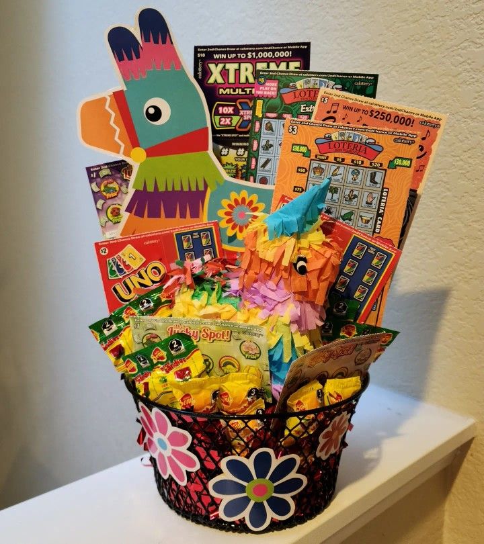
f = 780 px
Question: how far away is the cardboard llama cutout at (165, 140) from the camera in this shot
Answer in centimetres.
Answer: 65.1 cm

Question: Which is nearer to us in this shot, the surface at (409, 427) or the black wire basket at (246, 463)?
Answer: the black wire basket at (246, 463)

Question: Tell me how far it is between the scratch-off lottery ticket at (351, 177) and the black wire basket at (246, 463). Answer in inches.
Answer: 9.3 in

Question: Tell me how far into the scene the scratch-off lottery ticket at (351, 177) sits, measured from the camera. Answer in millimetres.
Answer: 620 mm

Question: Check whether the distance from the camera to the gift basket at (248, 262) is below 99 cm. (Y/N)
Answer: Y

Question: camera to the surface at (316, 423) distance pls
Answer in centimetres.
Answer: 55.2 cm

